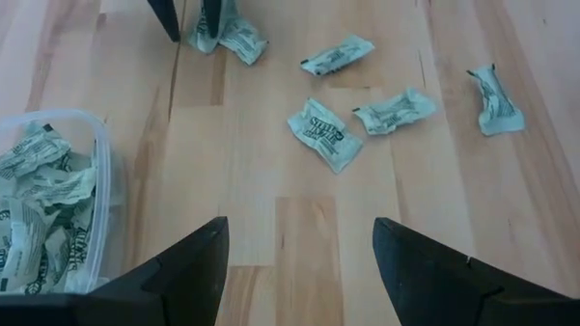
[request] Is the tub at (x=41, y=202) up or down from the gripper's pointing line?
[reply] down
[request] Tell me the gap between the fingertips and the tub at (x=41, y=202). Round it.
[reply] approximately 7 inches
